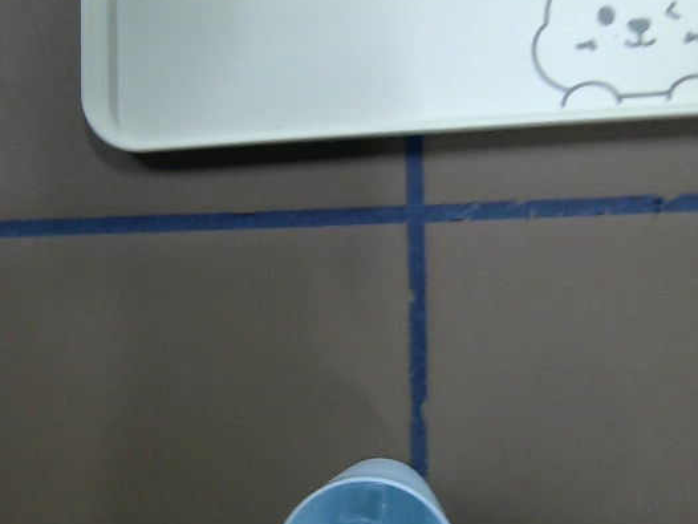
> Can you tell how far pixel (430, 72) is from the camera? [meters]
Its depth is about 0.337 m.
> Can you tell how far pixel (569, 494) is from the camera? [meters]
Its depth is about 0.310 m.
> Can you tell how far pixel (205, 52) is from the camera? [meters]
Its depth is about 0.352 m.
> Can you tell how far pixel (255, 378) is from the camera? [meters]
Its depth is about 0.333 m.
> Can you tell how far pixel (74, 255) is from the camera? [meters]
Its depth is about 0.351 m.
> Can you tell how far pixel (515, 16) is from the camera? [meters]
Its depth is about 0.334 m.
